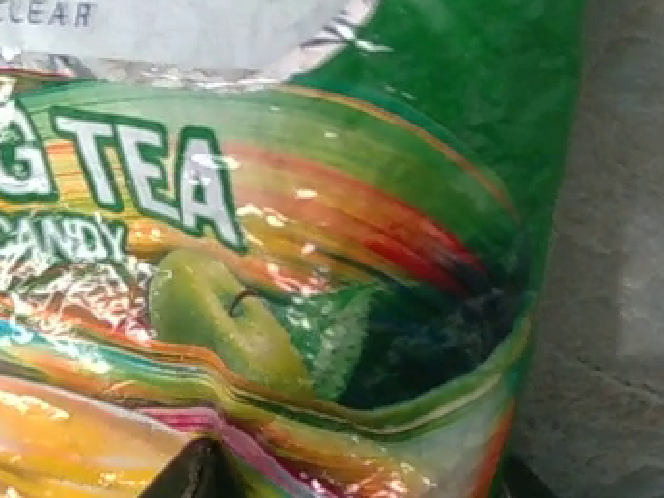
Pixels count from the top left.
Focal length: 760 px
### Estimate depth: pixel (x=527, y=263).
Its depth is about 73 millimetres.

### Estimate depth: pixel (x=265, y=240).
Its depth is about 73 millimetres.

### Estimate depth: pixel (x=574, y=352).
Its depth is about 85 millimetres.

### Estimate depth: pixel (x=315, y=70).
Its depth is about 66 millimetres.

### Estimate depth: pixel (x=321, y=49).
Its depth is about 65 millimetres.

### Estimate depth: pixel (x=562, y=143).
Its depth is about 73 millimetres.

